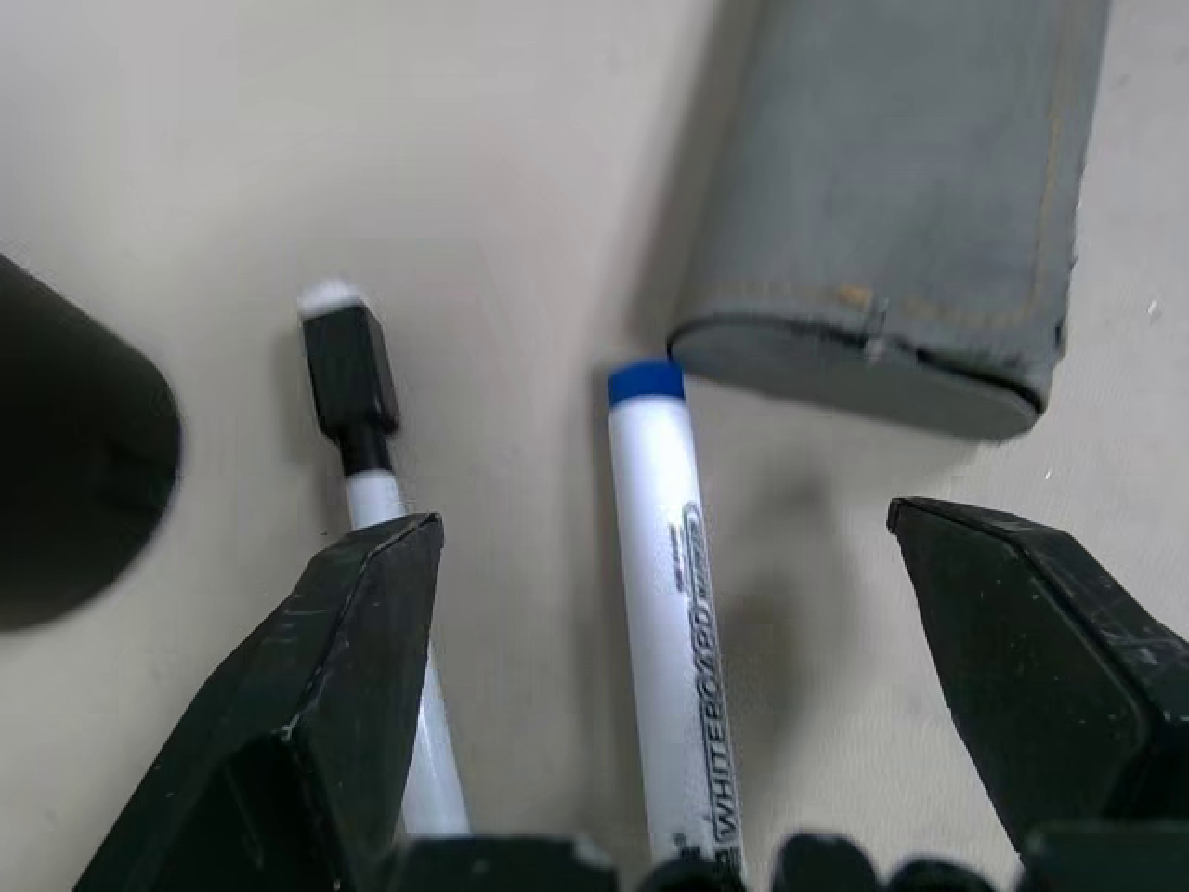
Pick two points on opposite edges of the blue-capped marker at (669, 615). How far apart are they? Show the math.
Real span ≈ 1.3 cm
Opposite edges: (627, 620), (714, 611)
Apparent span = √((714 - 627)² + (620 - 611)²) = 87 px
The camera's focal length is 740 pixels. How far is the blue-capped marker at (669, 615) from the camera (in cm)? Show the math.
Distance = focal length · real span / apparent span = 740 · 1.3 / 87 = 11.1 cm
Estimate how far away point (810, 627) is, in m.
0.117
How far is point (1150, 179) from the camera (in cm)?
13.3
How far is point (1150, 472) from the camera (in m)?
0.119
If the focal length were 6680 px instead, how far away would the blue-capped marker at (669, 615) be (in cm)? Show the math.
Distance = focal length · real span / apparent span = 6680 · 1.3 / 87 = 99.8 cm
